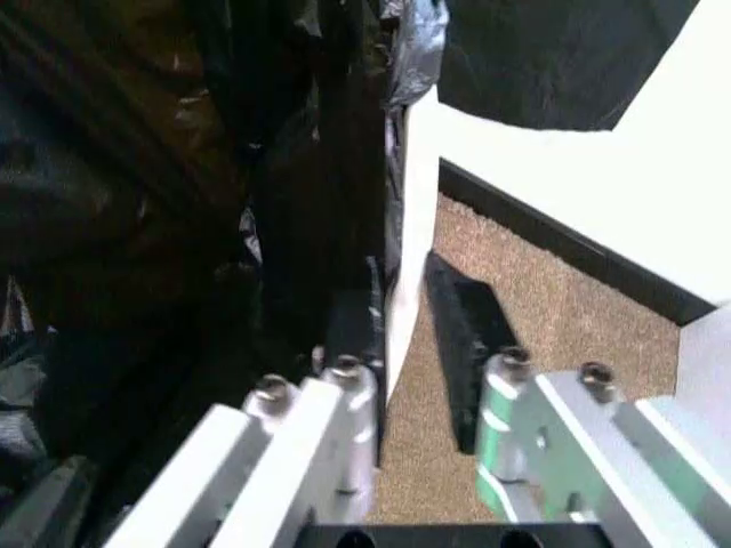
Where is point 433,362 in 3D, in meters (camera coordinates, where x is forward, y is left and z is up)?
(0.531, -0.102, -0.095)

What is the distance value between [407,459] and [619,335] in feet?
1.137

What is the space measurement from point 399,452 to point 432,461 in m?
0.045

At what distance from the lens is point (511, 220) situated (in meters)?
0.579

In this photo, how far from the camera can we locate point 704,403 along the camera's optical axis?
1.519 ft

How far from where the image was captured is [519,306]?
1.833 feet

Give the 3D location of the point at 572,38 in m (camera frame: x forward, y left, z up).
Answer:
(0.307, -0.175, 0.146)

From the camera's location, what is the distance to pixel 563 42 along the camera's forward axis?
309mm

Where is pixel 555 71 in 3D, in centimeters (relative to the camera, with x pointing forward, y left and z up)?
(33.0, -17.3, 13.5)

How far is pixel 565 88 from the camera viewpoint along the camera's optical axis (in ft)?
1.127

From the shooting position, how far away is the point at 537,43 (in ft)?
1.031

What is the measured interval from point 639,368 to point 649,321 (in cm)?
5.9

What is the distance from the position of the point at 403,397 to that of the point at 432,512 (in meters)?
0.113

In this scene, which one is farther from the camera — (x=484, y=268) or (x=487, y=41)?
(x=484, y=268)

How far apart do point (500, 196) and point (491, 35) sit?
0.875ft

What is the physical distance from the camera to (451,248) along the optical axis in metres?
0.583

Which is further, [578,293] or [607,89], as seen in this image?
[578,293]

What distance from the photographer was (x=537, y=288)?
56.7 cm

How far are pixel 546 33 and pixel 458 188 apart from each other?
0.949 feet

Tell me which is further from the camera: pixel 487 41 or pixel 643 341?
pixel 643 341

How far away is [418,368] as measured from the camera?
0.528m
